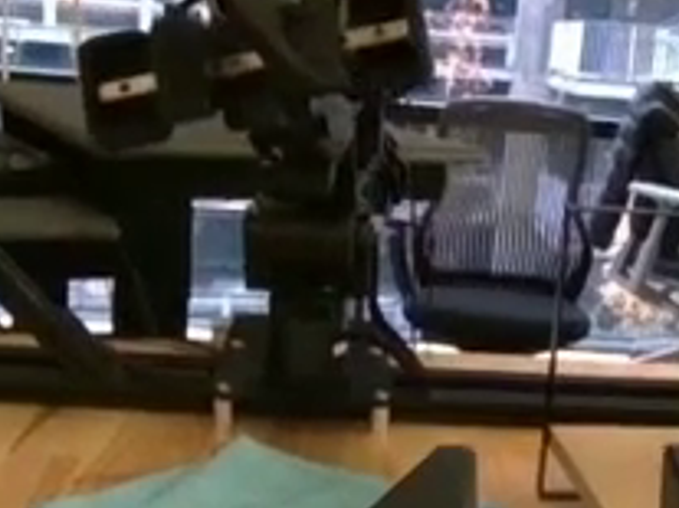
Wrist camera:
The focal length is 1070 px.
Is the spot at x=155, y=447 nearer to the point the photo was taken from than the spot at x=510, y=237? yes
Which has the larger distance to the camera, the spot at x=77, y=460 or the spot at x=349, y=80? The farther one is the spot at x=77, y=460.
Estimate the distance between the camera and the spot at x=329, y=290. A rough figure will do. It's 75 cm away.
